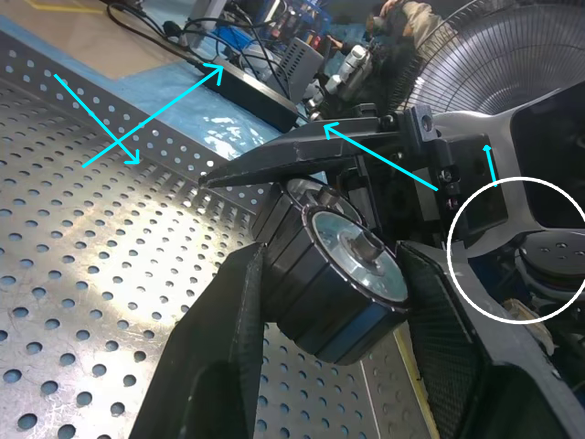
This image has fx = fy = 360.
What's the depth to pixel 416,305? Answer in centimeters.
9.0
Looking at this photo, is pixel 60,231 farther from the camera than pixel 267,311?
Yes.
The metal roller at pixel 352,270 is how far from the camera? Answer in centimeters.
8.6
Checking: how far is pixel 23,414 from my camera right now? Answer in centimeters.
13.7
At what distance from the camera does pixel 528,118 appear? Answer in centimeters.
12.8
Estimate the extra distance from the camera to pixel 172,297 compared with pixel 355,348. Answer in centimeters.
14.0
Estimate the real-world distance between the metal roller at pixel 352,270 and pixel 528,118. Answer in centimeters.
9.6
